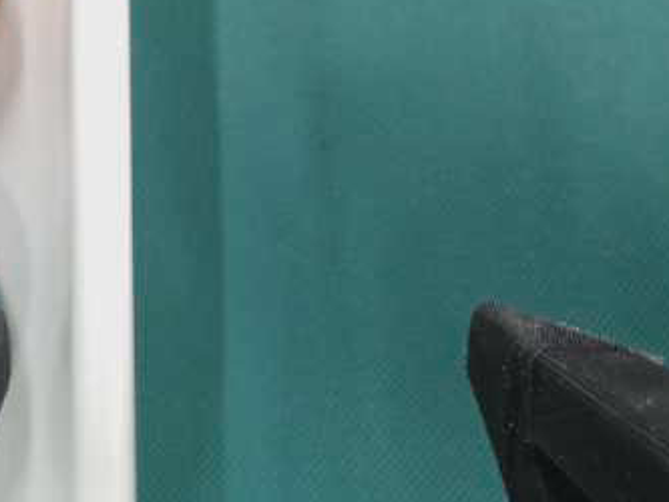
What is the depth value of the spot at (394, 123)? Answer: approximately 26.7 cm
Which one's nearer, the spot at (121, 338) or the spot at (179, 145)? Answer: the spot at (121, 338)
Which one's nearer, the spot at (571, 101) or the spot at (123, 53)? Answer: the spot at (123, 53)
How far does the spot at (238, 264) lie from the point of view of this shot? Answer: approximately 25.9 cm
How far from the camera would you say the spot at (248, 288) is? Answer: approximately 25.7 cm
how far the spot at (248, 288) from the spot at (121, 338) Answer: approximately 4.7 cm
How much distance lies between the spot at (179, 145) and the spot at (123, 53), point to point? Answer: approximately 4.0 cm
